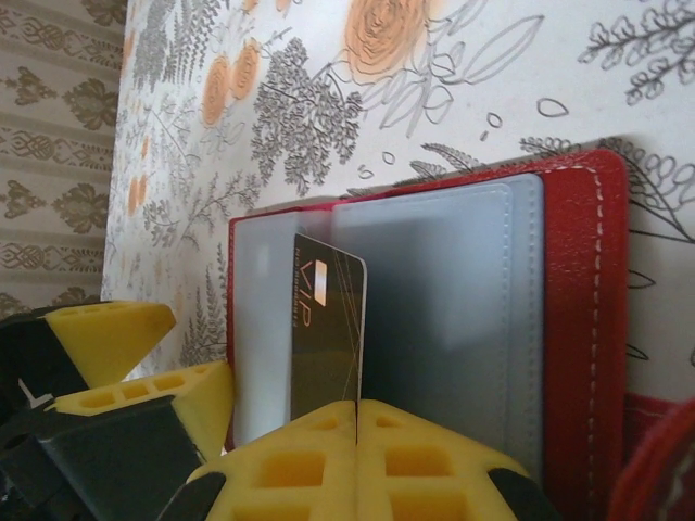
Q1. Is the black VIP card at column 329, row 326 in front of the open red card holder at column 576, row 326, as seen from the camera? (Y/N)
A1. N.

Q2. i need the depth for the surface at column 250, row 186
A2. 7.7 inches.

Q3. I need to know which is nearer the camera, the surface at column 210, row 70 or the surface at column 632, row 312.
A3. The surface at column 632, row 312.

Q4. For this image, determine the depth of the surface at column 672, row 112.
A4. 2.7 inches.

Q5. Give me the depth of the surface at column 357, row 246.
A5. 4.9 inches.

